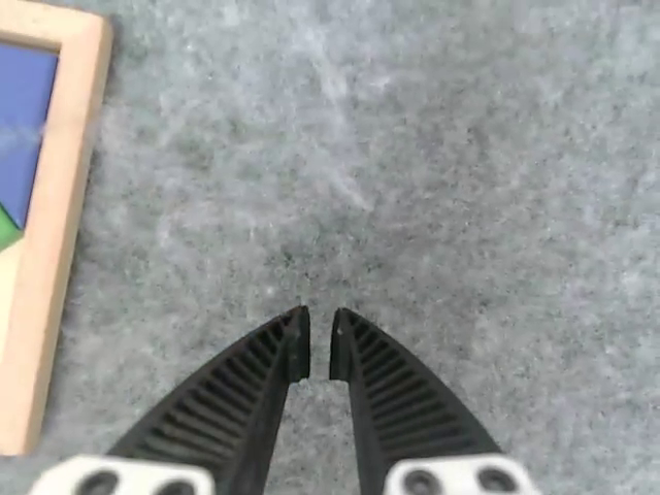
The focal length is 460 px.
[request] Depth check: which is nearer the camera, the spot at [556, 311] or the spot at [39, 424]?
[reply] the spot at [39, 424]
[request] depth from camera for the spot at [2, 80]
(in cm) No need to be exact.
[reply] Approximately 13 centimetres.
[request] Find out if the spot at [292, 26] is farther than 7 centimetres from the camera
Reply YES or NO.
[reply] YES.
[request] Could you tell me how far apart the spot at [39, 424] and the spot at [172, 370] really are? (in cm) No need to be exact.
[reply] Looks like 4 centimetres.
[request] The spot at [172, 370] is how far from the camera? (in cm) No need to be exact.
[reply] The spot at [172, 370] sits about 14 centimetres away.
